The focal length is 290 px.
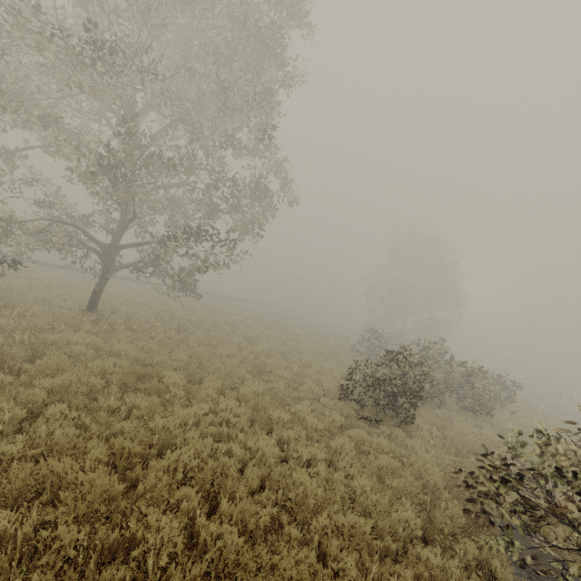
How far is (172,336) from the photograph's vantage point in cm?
1391

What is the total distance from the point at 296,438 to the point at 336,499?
2.43 m

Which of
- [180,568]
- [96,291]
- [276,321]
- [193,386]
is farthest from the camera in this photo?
[276,321]

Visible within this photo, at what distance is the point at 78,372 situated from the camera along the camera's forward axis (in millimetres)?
7715

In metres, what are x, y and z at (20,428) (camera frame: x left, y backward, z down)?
(5.09, -5.47, 2.59)

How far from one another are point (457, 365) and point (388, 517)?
13039 millimetres

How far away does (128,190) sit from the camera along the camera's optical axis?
10273mm

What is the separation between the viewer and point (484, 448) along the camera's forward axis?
5879 millimetres

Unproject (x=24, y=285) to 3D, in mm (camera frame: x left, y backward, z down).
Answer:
(15139, -16562, -285)

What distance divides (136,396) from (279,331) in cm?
1954

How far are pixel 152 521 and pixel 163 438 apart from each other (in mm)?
2398

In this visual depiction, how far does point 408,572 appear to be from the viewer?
4.30 metres

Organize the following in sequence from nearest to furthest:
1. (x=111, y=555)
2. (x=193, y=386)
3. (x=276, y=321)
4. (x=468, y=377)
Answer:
(x=111, y=555) < (x=193, y=386) < (x=468, y=377) < (x=276, y=321)

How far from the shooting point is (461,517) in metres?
5.70

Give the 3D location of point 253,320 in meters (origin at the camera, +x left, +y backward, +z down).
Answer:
(3.59, -28.39, 2.88)

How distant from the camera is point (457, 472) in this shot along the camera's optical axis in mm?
5867

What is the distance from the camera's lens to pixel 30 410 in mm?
6102

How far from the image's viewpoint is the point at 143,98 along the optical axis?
29.3ft

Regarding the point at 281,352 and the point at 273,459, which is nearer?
the point at 273,459

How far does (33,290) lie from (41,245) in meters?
3.29

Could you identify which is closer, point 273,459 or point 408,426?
point 273,459

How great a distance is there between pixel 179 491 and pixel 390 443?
6.73 meters

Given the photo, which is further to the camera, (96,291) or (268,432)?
(96,291)
